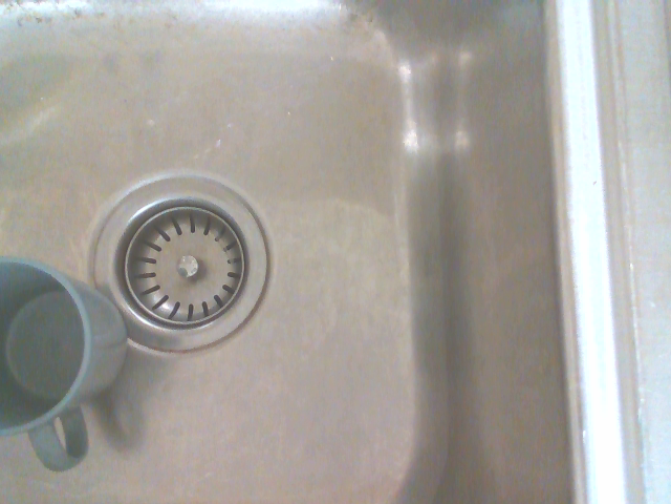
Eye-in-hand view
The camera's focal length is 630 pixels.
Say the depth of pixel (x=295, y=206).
40.2 cm from the camera.

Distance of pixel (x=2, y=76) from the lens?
Maybe 40.6 cm.

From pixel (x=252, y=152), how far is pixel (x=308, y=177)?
Roughly 3.9 cm.

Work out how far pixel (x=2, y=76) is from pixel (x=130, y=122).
Somewhere around 8.6 cm.

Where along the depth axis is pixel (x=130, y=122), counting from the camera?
I'd estimate 40.4 cm.

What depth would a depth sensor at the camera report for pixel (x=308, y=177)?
Pixel (x=308, y=177) sits about 40.4 cm away.

